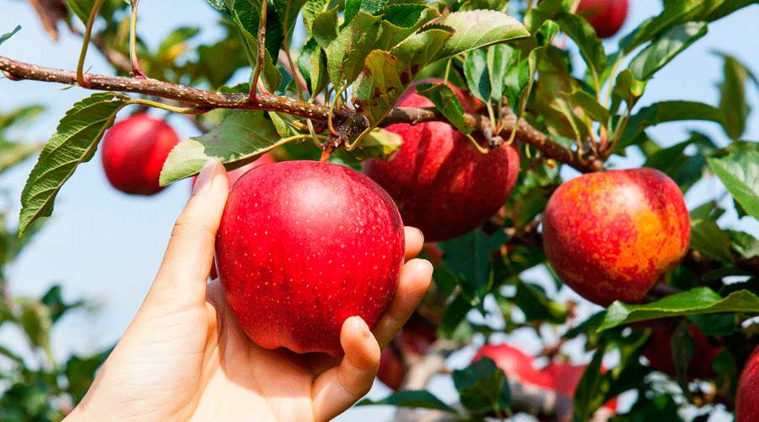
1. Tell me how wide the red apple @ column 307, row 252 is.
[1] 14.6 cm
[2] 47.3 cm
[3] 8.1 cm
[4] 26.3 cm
3
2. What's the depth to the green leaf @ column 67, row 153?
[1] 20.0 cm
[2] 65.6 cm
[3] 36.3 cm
3
